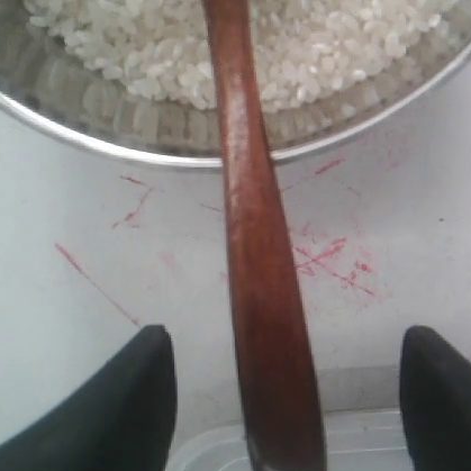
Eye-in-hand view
**distance from fingertips to the wooden spoon at (278,379), in inches? Just the number.**
0.8

**How far left/right, up/down and in/out from the fingertips is the rice at (168,70), in inches?**
left: 1.0, up: 2.6, forward: 1.4

**I need to line up with the steel bowl at (20,68). How far sideways, in inches?**
left: 2.1

**If we only count the gripper's forward direction, how far is the steel bowl at (20,68) from the fingertips, in inches? Just the number.**
0.7

**Report the steel bowl at (20,68)'s offset above or below the gripper's aim line in the tool frame. Give it in inches.**
up: 2.6

